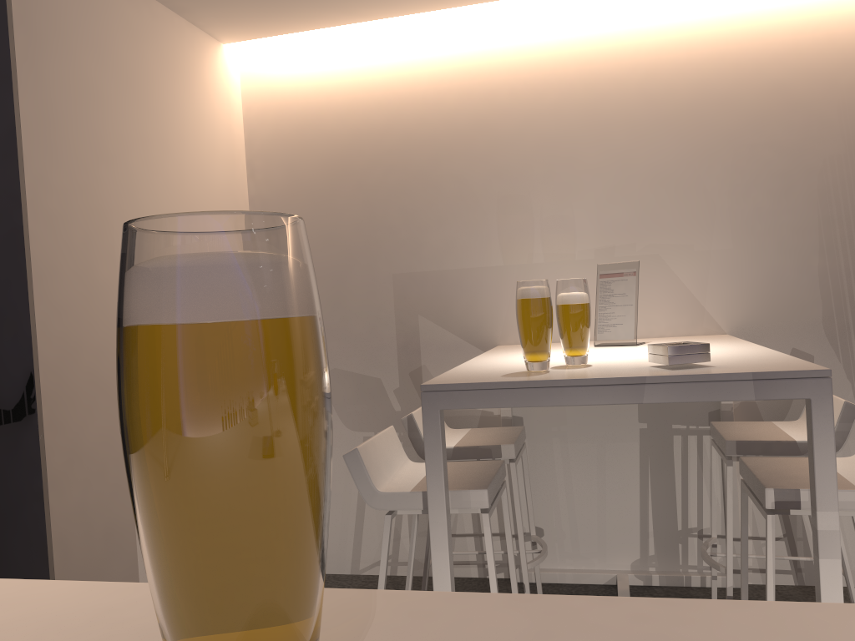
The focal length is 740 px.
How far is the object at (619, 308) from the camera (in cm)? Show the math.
Endpoints: (616, 262), (615, 346)
Real size ≈ 33.1 cm
Apparent size = √((616 - 615)² + (346 - 262)²) = 84 px
Depth = focal length × real size / apparent size = 740 × 33.1 / 84 = 291.6 cm
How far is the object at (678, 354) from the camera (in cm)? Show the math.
Endpoints: (648, 355), (710, 351)
Real size ≈ 17.0 cm
Apparent size = √((710 - 648)² + (355 - 351)²) = 62 px
Depth = focal length × real size / apparent size = 740 × 17.0 / 62 = 202.9 cm
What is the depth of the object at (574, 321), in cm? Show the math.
Endpoints: (572, 278), (572, 365)
Real size ≈ 26.3 cm
Apparent size = 365 - 278 = 87 px
Depth = focal length × real size / apparent size = 740 × 26.3 / 87 = 223.7 cm
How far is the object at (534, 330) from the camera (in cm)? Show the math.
Endpoints: (534, 280), (534, 371)
Real size ≈ 26.3 cm
Apparent size = 371 - 280 = 91 px
Depth = focal length × real size / apparent size = 740 × 26.3 / 91 = 213.9 cm
